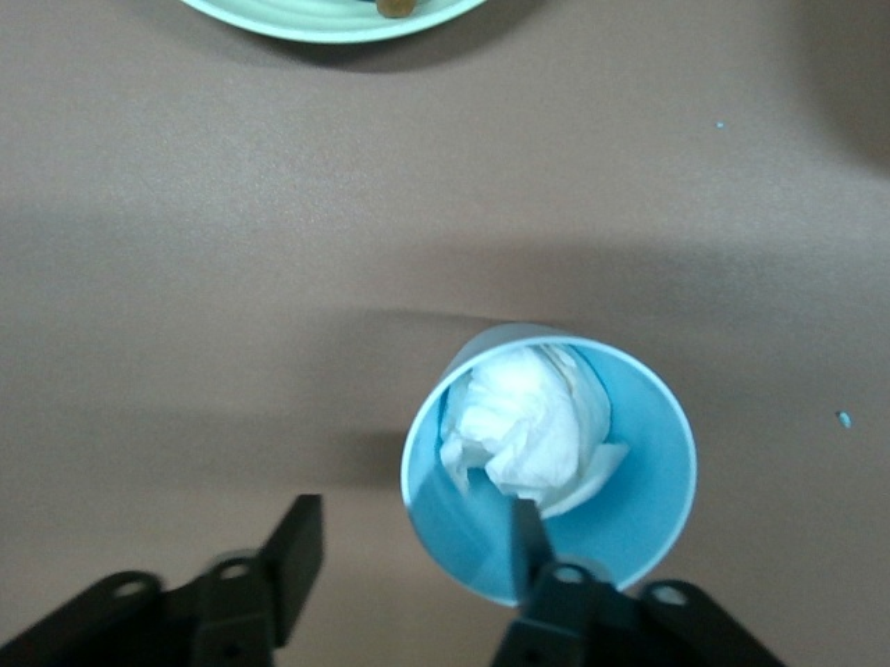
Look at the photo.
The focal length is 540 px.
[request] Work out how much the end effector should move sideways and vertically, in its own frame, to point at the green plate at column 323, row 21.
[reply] The in-plane displacement from the gripper axis to the green plate at column 323, row 21 amounts to 32 millimetres to the left and 168 millimetres up.
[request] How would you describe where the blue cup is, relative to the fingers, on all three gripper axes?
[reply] 62 millimetres to the right, 8 millimetres up and 7 millimetres back, gripper frame.
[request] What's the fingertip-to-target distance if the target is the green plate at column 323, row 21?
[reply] Approximately 174 millimetres.
